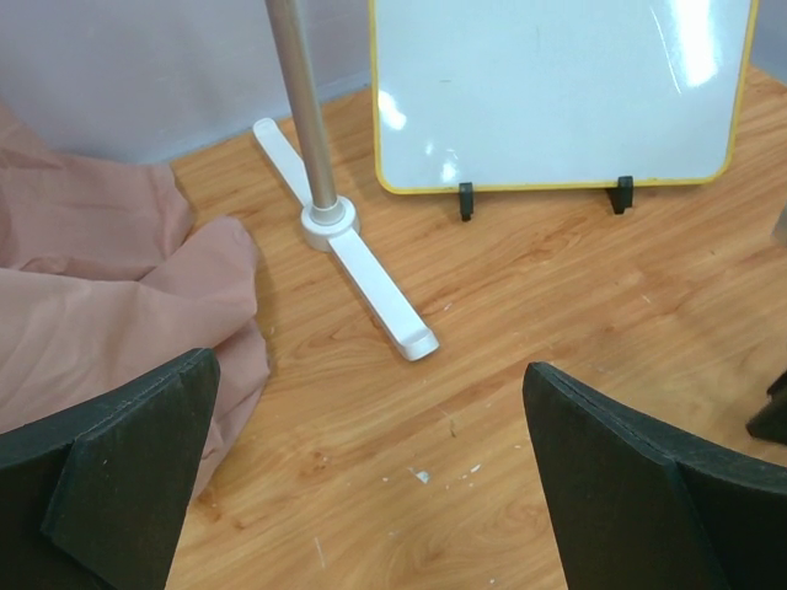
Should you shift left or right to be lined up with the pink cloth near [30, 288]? Left for the pink cloth near [30, 288].
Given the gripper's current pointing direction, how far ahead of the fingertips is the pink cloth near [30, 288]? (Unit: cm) About 6.9 centimeters.
